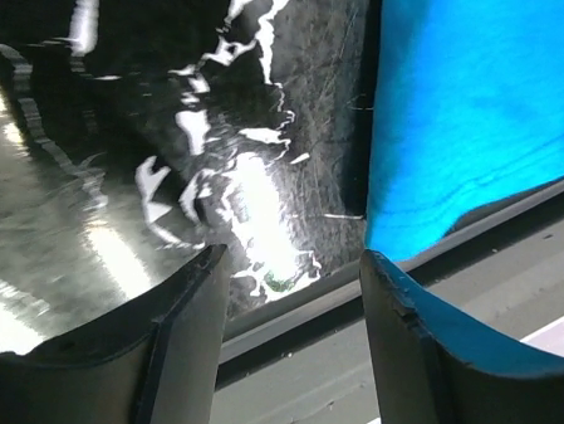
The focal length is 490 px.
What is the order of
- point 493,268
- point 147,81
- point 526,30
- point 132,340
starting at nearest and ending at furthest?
point 132,340, point 147,81, point 526,30, point 493,268

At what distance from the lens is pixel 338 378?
25.7 cm

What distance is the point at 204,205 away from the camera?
0.148m

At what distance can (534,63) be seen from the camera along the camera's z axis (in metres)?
0.150

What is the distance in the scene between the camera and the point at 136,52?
0.111 meters

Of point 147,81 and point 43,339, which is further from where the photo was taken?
point 43,339

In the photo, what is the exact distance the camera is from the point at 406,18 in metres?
0.123

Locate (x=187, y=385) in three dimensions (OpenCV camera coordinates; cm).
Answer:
(-1.9, 3.4, 9.9)

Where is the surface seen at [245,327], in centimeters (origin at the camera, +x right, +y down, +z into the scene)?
(-1.5, 4.8, 20.7)

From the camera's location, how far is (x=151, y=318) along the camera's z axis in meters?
0.089

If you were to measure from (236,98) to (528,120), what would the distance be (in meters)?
0.103

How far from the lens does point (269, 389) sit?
0.777 ft

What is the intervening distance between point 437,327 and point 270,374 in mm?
156

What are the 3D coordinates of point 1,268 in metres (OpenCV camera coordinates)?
(-0.076, 0.015, 0.135)

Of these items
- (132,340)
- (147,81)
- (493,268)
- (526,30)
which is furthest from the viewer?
(493,268)

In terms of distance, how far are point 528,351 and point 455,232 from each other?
0.160 m

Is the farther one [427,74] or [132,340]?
[427,74]

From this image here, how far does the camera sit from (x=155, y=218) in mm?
144

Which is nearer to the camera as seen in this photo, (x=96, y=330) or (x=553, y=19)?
(x=96, y=330)

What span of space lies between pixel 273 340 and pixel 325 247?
6.1cm

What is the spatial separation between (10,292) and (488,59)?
0.503 ft

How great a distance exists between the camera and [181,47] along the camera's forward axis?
0.373 ft

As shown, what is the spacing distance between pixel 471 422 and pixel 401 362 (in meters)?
0.038
